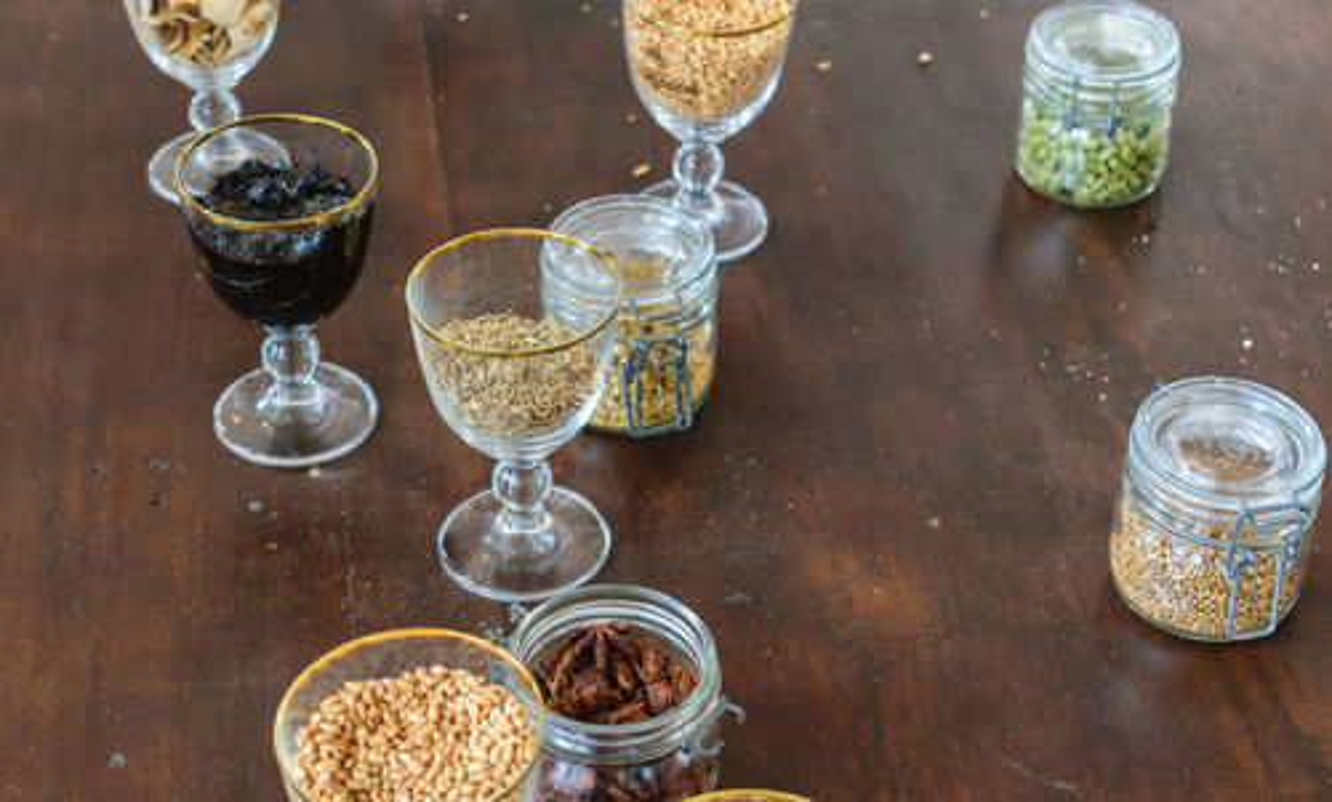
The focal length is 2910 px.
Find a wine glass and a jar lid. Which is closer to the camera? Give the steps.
Wine glass: at (515, 403), depth ≈ 108.9 cm
Jar lid: at (640, 251), depth ≈ 121.4 cm
Compare the depths: 108.9 < 121.4
Closer: wine glass
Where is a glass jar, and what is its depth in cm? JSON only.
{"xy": [1216, 507], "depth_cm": 108.3}
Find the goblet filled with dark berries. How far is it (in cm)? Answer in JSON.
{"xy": [286, 278], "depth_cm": 115.6}
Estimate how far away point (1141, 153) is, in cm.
131.4
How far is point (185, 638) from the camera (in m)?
1.110
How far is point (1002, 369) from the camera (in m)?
1.234
